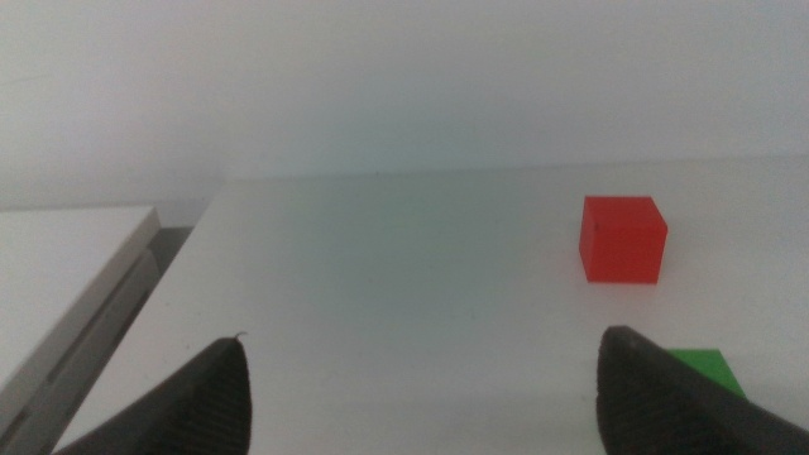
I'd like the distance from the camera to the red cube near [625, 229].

16.9 in

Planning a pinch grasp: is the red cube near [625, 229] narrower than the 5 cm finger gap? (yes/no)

no

